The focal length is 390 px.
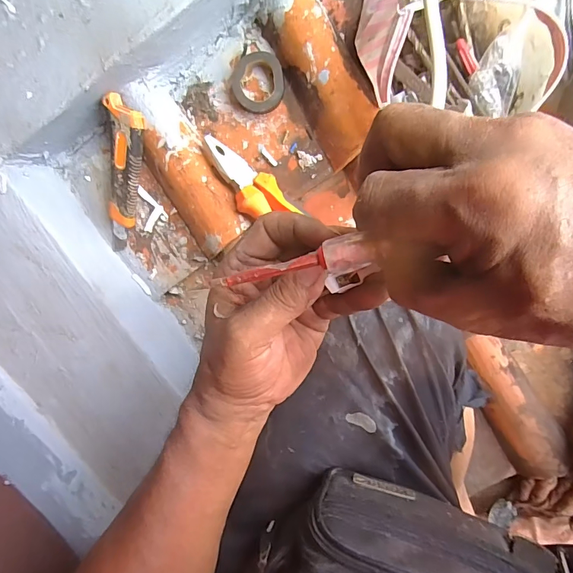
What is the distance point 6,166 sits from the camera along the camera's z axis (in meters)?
0.390

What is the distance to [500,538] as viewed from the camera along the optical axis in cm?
26.4

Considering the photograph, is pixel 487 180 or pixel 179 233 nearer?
pixel 487 180

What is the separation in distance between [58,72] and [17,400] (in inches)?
12.99

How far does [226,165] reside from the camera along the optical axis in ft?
1.369

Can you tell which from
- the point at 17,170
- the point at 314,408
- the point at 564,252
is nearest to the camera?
the point at 564,252

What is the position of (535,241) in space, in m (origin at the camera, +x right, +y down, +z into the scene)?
(0.081, -0.015, 0.128)

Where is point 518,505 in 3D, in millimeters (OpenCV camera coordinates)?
(312, 295, 526)

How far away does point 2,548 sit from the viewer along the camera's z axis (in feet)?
1.043

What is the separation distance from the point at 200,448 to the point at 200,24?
39.1cm

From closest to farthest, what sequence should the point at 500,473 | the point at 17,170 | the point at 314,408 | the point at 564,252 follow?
the point at 564,252 → the point at 314,408 → the point at 17,170 → the point at 500,473

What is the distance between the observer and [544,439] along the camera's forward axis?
0.485m

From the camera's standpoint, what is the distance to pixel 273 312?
0.728ft

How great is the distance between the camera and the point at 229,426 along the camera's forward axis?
264 millimetres

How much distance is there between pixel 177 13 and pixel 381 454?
431 millimetres

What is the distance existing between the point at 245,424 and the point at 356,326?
12.6 centimetres

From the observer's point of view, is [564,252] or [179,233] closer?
[564,252]

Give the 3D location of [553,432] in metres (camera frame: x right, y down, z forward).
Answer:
(0.333, 0.183, 0.488)

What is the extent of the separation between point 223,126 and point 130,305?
0.229 metres

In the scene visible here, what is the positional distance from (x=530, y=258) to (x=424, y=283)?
0.051 meters

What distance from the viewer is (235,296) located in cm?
25.1

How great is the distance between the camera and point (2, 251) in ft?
1.288

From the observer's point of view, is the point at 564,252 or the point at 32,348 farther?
the point at 32,348
